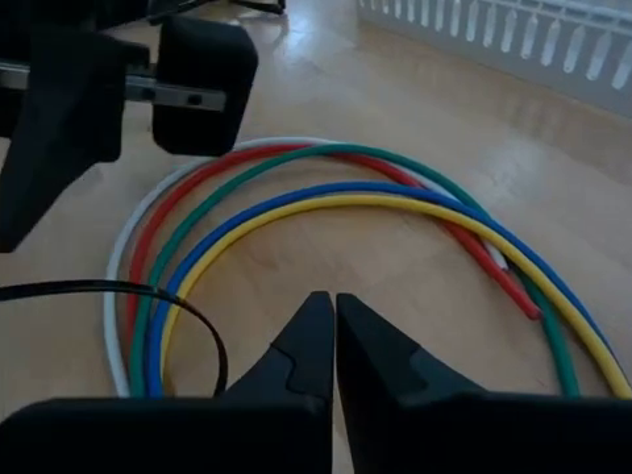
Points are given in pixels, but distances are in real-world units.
spatial distance the spot at <566, 98> to the spot at <92, 186> - 11 in
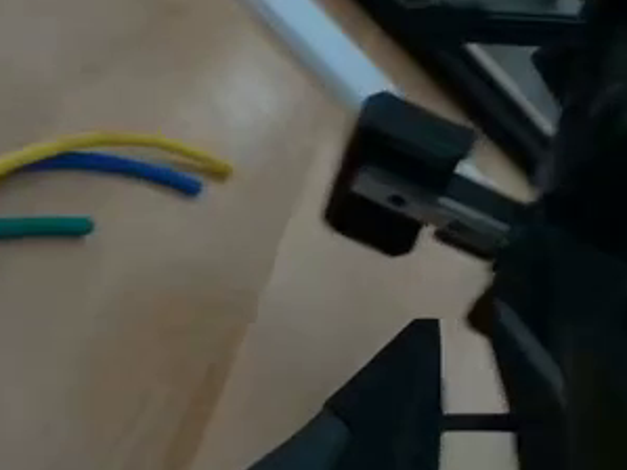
spatial distance the spot at <468, 273> to the spot at <535, 152> - 8 in
